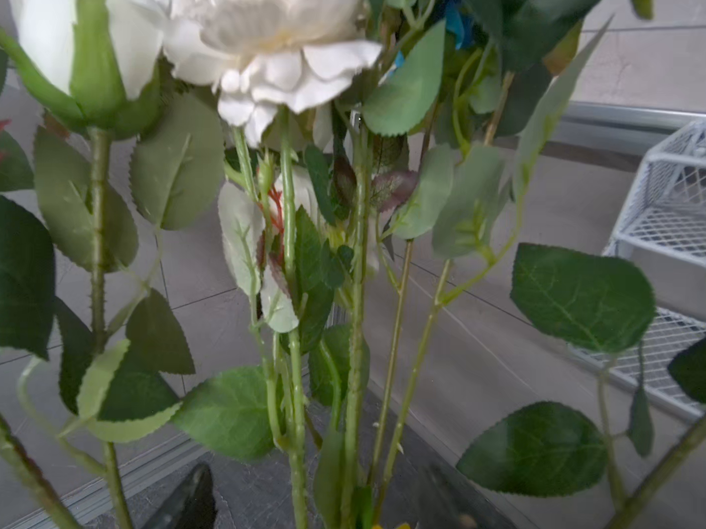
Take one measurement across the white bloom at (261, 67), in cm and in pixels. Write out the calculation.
True span: about 6.5 cm
Edges: (174, 67), (369, 67)
Apparent span = 369 - 174 = 195 px
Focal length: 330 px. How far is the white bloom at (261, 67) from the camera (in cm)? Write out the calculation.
Depth = focal length * true span / apparent span = 330 * 6.5 / 195 = 11.0 cm
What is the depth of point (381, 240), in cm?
16.0
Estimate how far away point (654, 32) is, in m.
0.246
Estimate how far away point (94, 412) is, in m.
0.098
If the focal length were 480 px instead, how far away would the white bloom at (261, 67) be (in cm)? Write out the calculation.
Depth = focal length * true span / apparent span = 480 * 6.5 / 195 = 16.0 cm
